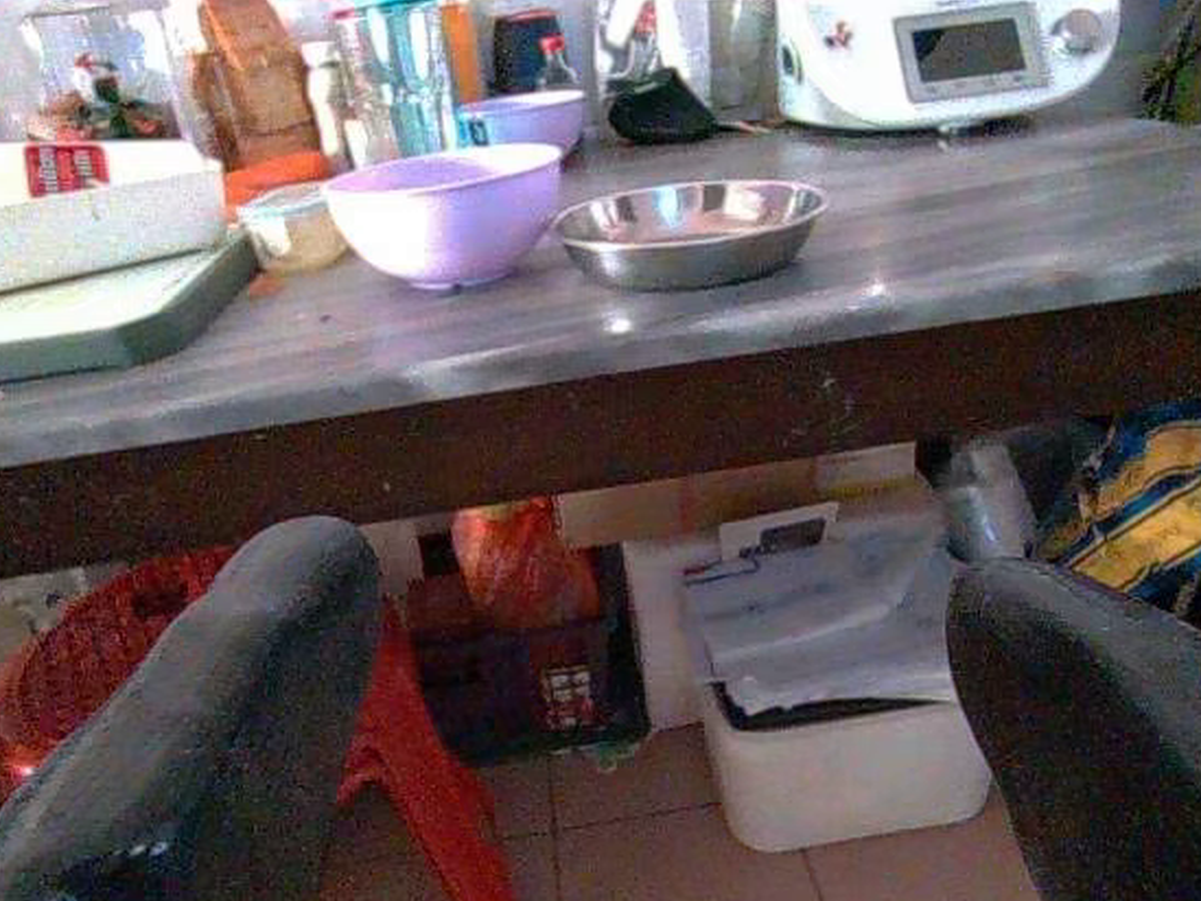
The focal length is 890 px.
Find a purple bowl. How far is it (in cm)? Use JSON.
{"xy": [451, 217], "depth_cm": 46.2}
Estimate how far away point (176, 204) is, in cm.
57.4
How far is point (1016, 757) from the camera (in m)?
0.089
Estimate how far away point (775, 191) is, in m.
0.526
